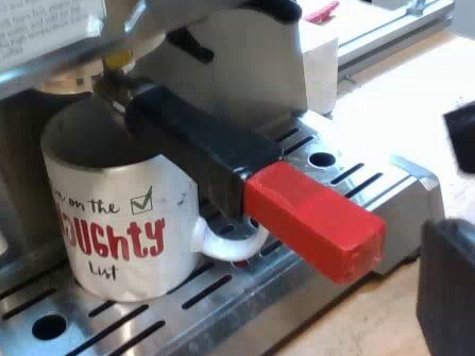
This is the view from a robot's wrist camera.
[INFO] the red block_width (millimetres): 23
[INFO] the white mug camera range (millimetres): 333
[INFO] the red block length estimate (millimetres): 49
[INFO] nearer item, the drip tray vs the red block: red block
